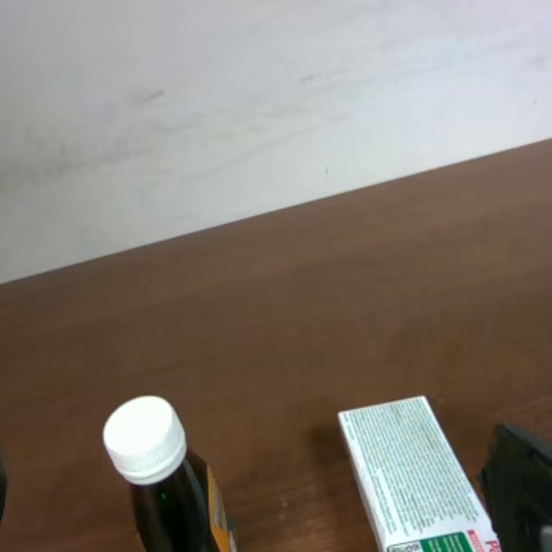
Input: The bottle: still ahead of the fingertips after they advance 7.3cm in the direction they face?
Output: No
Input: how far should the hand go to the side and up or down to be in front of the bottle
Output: Left: 2.5cm, down: 9.0cm
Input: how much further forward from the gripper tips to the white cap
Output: Approx. 6.2cm
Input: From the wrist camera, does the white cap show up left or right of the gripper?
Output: Left
